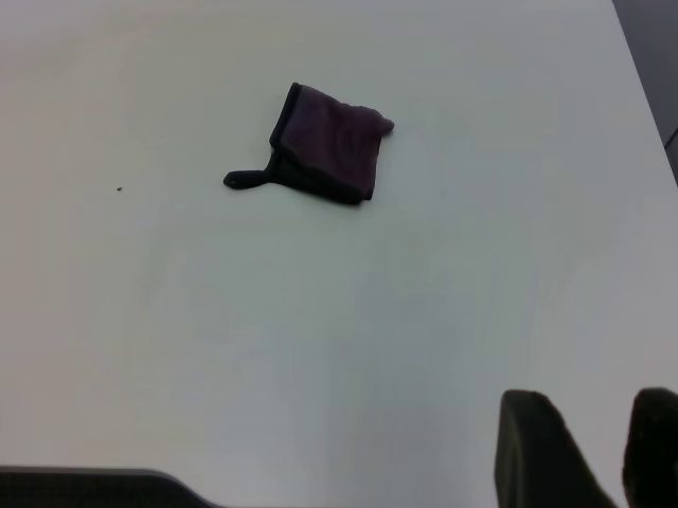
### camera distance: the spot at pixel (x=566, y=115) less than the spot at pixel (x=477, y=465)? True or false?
False.

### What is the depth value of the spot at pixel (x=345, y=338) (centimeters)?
51.0

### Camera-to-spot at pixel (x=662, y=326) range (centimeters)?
53.4

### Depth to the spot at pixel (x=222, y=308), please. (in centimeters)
51.7

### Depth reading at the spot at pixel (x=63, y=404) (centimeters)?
46.9

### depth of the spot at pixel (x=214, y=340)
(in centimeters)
50.2

